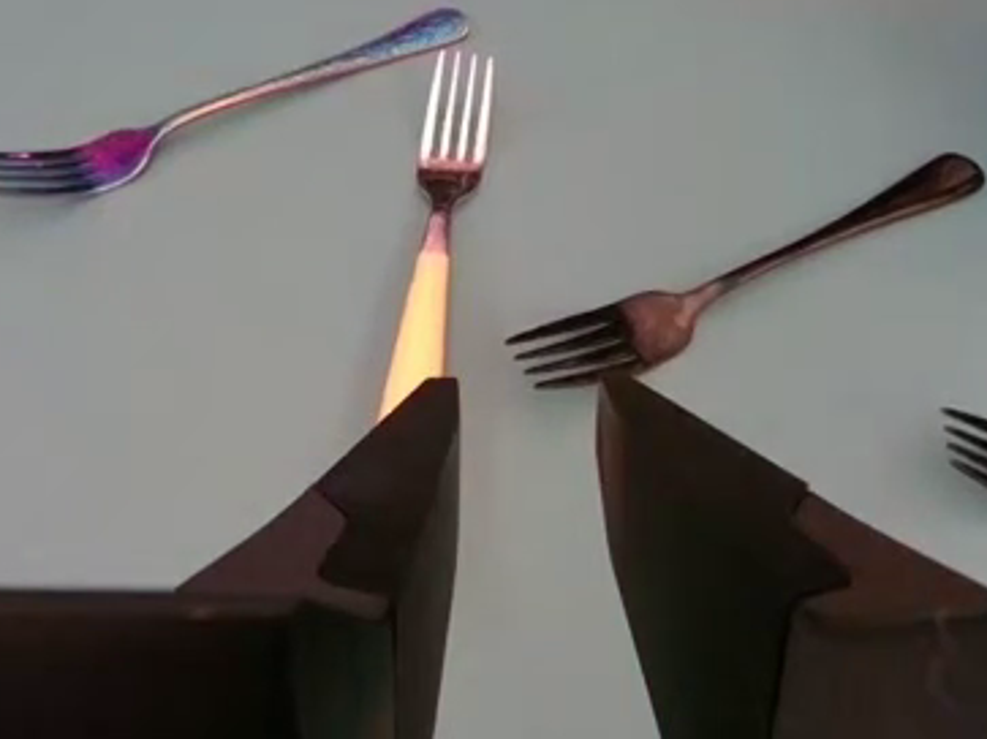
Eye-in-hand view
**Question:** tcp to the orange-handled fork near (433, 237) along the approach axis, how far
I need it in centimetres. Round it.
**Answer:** 18 cm.

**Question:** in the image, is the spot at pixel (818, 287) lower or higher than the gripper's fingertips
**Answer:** Higher.

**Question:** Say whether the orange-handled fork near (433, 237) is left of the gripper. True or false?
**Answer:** true

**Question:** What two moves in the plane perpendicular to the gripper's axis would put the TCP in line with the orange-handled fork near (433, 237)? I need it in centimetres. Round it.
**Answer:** 1 cm to the left / 4 cm down.

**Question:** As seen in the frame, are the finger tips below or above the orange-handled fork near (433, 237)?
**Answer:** Below.

